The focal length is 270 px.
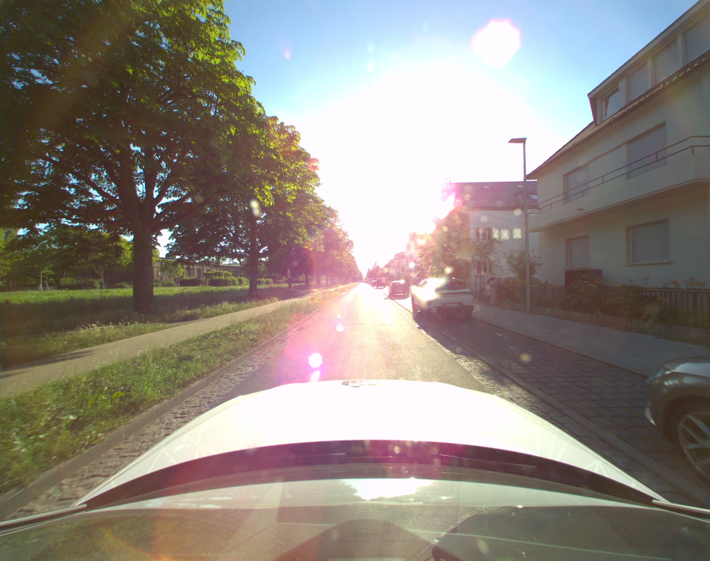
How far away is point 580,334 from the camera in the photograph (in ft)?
22.4

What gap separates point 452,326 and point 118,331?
968 cm

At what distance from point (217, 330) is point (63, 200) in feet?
19.5

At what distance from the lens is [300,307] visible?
13.1 meters

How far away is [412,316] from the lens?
11929mm

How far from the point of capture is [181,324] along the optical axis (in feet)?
29.4

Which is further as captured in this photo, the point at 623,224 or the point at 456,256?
the point at 456,256

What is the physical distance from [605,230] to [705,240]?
129 inches

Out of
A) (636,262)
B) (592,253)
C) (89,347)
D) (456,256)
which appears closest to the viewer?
(89,347)

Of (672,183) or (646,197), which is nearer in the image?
(672,183)

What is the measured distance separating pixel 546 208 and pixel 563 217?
274 cm

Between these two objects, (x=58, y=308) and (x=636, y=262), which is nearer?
(x=636, y=262)

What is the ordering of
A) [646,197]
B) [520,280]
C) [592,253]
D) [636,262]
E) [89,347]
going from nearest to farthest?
[89,347] < [646,197] < [636,262] < [592,253] < [520,280]

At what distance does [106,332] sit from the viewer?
694 centimetres

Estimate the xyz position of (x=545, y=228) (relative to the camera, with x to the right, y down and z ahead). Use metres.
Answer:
(9.26, -2.50, 13.28)

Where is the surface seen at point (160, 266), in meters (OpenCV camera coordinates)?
(-40.41, -2.46, 53.78)

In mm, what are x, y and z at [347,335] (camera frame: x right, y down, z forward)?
(-361, 1595, 7597)

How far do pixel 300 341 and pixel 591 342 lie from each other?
6.85 metres

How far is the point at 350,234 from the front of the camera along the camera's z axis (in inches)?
1885

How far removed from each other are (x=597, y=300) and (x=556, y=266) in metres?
5.76

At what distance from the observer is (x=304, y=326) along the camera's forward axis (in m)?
9.76

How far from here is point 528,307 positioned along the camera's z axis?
10.8 metres

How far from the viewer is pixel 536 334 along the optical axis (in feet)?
23.1
